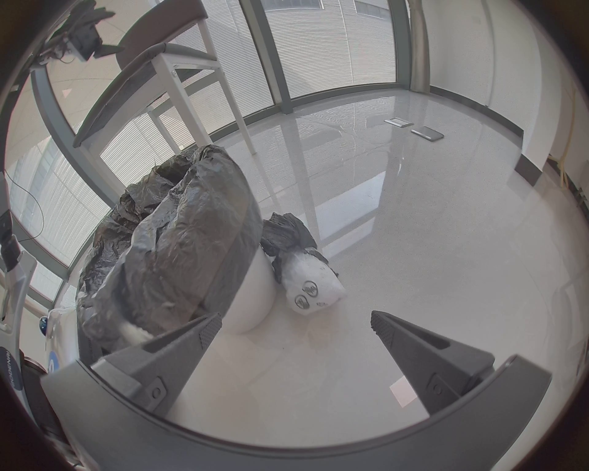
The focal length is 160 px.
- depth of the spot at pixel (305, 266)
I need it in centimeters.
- 22.1 centimeters.
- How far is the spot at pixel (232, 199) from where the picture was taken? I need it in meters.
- 0.123 meters.
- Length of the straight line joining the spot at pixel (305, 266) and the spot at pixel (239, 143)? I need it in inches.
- 34.5 inches.
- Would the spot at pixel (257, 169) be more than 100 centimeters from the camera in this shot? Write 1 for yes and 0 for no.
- 0
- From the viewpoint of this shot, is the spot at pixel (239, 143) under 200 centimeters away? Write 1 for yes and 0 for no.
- 1
